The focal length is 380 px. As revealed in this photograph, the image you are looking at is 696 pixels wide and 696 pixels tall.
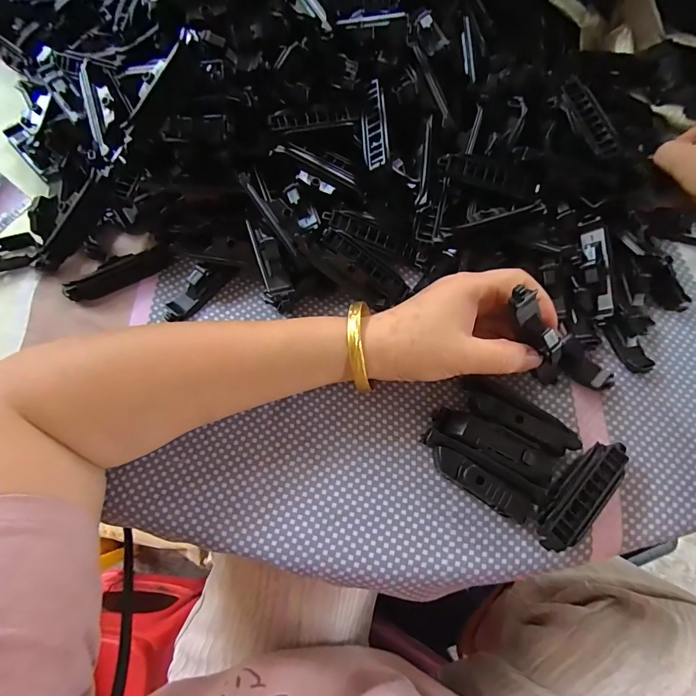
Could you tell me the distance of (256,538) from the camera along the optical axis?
236mm

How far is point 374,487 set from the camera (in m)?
0.245

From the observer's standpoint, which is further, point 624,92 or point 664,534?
point 624,92

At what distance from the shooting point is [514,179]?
0.283 m

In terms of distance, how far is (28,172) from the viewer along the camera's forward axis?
0.328 metres

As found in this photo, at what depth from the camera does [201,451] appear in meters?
0.253

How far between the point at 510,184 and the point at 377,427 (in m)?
0.203

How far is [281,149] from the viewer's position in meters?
0.280

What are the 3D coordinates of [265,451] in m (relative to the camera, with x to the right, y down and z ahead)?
(-0.054, 0.068, 0.253)

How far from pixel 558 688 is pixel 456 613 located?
36.4cm

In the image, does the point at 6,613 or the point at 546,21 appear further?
the point at 546,21

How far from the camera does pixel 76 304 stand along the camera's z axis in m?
0.283

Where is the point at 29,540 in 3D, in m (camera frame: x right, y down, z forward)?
(-0.141, 0.085, 0.170)

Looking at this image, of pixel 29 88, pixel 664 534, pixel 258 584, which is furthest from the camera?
pixel 29 88

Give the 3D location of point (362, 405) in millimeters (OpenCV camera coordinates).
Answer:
(10, 39, 262)

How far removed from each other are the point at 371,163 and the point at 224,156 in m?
0.111

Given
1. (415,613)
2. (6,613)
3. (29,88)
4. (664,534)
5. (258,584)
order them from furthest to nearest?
(415,613) → (29,88) → (258,584) → (664,534) → (6,613)

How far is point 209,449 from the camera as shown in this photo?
254 millimetres

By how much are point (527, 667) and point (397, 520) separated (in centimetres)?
22.3

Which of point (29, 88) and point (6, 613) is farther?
point (29, 88)

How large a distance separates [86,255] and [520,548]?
14.40 inches

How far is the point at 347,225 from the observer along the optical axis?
28.4 centimetres
